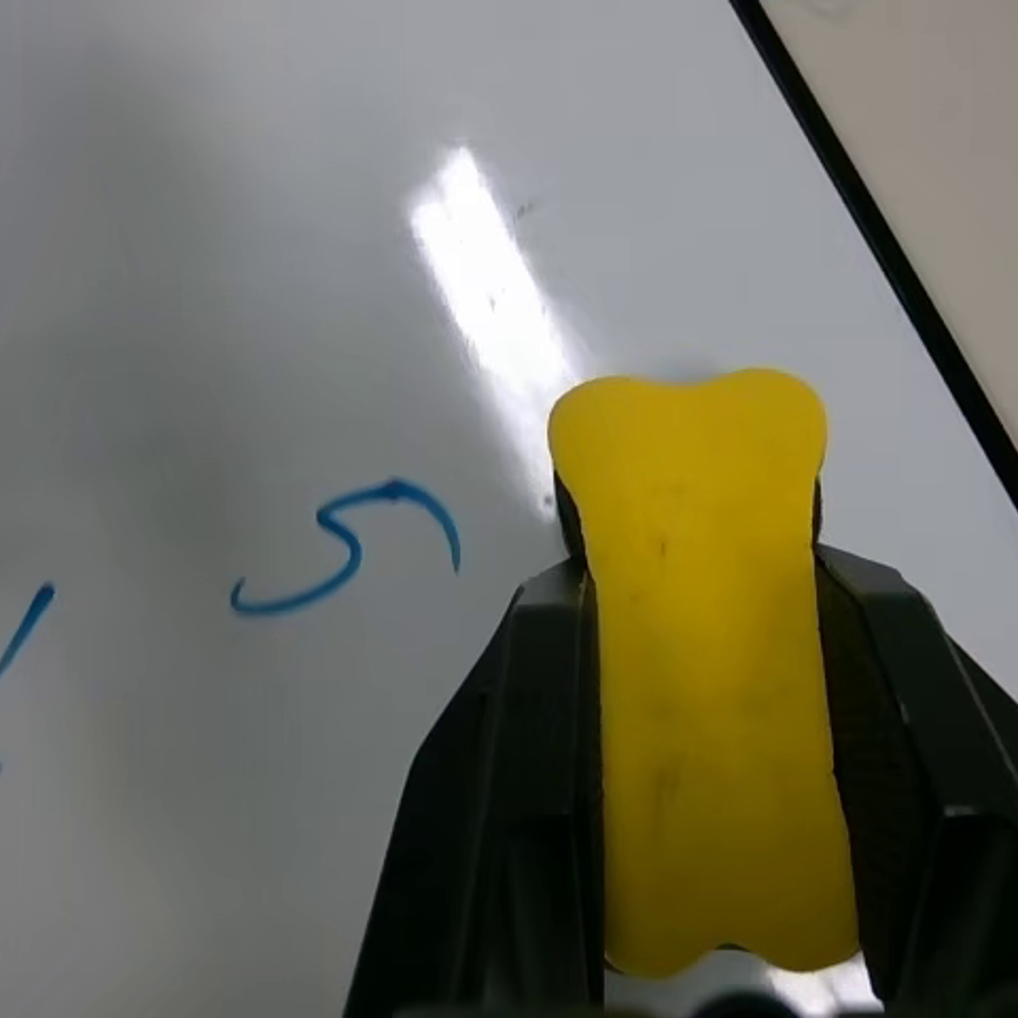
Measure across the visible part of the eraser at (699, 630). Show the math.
Actual size ≈ 6.0 cm
Opposite edges: (684, 384), (719, 947)
Size in pixels = √((719 - 684)² + (947 - 384)²) = 564 px
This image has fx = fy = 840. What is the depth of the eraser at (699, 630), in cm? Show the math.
Distance = focal length · actual size / size in pixels = 840 · 6.0 / 564 = 8.9 cm
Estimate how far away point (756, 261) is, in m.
0.14
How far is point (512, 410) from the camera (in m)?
0.13
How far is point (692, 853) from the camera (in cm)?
7.9
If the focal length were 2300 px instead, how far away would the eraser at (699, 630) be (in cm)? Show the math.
Distance = focal length · actual size / size in pixels = 2300 · 6.0 / 564 = 24.5 cm
